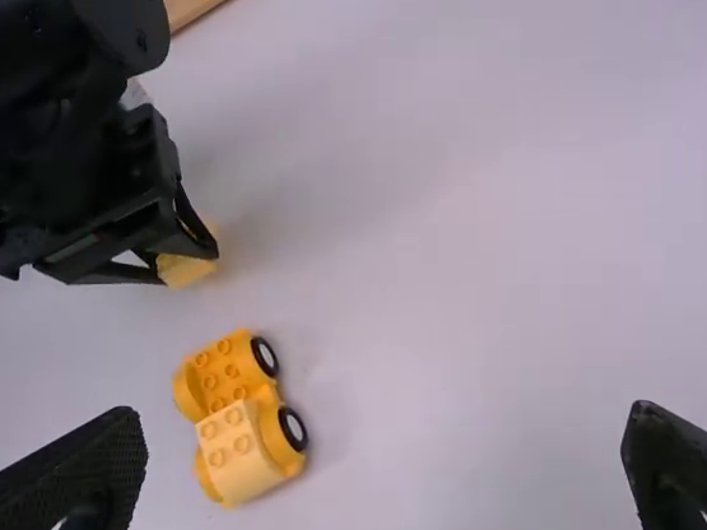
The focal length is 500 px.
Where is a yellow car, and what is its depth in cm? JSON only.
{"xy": [254, 440], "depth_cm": 26.9}
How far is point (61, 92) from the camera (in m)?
0.175
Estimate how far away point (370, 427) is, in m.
0.295
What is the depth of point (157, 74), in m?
0.450
